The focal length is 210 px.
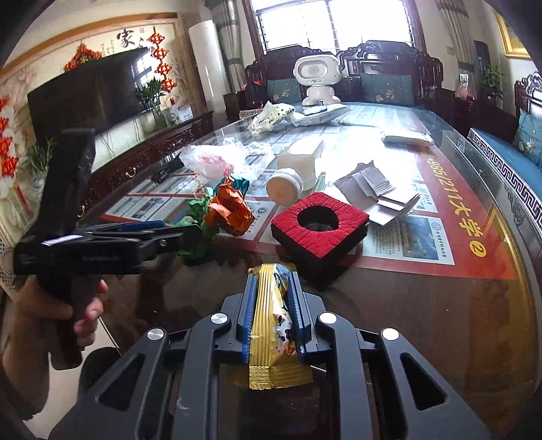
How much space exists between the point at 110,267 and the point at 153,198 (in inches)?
11.95

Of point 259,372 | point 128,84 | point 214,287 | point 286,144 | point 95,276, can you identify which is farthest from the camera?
point 128,84

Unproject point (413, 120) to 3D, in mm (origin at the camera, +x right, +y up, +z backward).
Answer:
(543, 405, -567)

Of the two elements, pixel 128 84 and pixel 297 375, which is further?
pixel 128 84

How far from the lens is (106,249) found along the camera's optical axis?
9.9 cm

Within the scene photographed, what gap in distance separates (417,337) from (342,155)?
32.7 cm

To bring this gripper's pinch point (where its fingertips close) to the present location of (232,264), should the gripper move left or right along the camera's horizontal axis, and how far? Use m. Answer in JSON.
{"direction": "left", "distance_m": 0.036}

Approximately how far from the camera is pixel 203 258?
209 millimetres

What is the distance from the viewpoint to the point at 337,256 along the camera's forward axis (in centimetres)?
16.0

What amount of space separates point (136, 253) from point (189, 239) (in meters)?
0.055

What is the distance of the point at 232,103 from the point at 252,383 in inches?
88.27

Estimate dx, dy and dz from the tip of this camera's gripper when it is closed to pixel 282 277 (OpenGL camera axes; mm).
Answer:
(6, 7, 10)

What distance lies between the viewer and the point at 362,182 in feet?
0.723

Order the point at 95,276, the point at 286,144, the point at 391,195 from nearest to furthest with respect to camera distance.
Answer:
the point at 95,276 < the point at 391,195 < the point at 286,144

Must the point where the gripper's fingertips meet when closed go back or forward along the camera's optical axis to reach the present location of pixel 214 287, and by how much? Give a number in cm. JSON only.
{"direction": "forward", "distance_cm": 4.8}

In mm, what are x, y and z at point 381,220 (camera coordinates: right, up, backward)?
(112, 7, -187)

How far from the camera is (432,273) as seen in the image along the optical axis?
0.448 feet

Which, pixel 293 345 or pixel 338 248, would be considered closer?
pixel 293 345

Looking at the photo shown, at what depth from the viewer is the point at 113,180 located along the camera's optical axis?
46.83 inches

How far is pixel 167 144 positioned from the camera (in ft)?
5.040

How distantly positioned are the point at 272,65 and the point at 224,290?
99.88 inches

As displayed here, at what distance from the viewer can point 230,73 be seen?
206.1 centimetres

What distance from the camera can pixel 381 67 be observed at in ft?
4.433

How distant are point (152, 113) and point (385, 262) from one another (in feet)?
8.270

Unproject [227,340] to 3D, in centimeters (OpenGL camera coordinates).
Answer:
(-1.6, -4.3, -7.0)

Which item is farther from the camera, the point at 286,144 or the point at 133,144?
the point at 133,144

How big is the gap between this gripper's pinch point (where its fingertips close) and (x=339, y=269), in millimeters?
69
